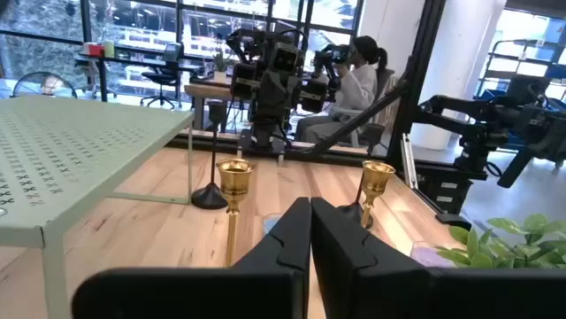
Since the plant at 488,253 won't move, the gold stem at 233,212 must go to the right in the image to meet it.
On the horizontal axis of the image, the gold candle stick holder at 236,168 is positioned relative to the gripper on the left.
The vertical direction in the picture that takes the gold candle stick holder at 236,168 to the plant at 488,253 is down.
